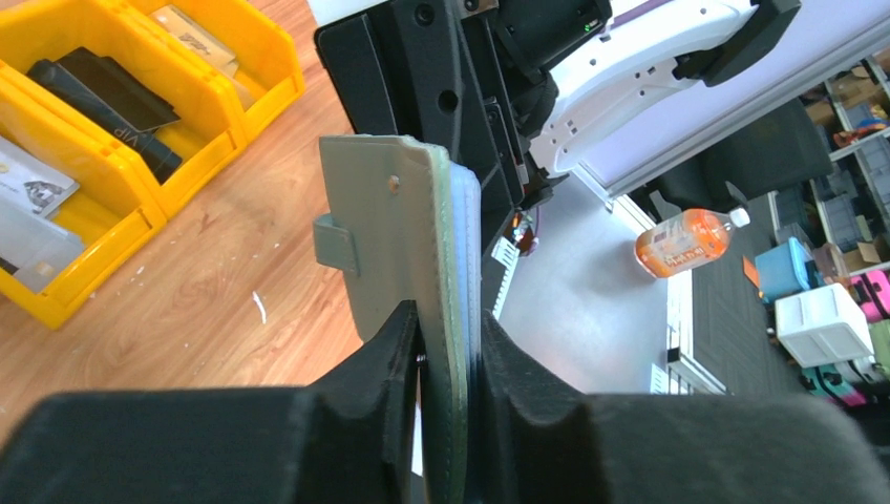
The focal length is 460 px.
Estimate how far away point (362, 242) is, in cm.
14.7
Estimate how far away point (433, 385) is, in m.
0.116
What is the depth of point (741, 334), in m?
3.200
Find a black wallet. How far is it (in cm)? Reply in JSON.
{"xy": [105, 100], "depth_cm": 40.4}
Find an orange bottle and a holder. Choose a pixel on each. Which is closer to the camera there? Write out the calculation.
Orange bottle: at (682, 236), depth ~ 85.2 cm
Holder: at (383, 231), depth ~ 13.2 cm
Depths: 13.2 < 85.2
Closer to the camera: holder
